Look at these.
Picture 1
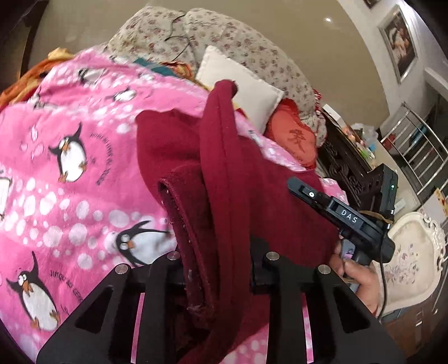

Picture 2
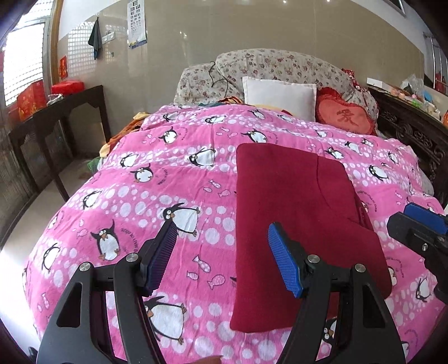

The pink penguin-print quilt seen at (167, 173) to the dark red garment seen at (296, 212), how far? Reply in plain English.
Taking depth into account, the pink penguin-print quilt seen at (167, 173) and the dark red garment seen at (296, 212) are 216 mm apart.

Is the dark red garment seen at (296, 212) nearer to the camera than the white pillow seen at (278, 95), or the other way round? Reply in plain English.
Looking at the white pillow seen at (278, 95) and the dark red garment seen at (296, 212), what sits nearer the lens is the dark red garment.

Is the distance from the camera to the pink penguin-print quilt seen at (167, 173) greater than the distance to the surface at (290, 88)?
No

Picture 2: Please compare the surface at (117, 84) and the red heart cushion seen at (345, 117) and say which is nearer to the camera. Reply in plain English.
Looking at the surface at (117, 84) and the red heart cushion seen at (345, 117), the camera sits closer to the red heart cushion seen at (345, 117).

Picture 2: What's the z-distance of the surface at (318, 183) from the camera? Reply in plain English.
Seen from the camera, the surface at (318, 183) lies at a depth of 225 mm.

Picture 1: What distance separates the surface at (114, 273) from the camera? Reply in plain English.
The surface at (114, 273) appears at a camera distance of 62 mm.

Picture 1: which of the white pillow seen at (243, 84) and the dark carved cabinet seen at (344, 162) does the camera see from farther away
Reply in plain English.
Measured from the camera, the farther of the white pillow seen at (243, 84) and the dark carved cabinet seen at (344, 162) is the dark carved cabinet.

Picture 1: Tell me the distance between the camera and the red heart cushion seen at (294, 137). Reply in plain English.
Relative to the camera, the red heart cushion seen at (294, 137) sits at a depth of 805 mm.

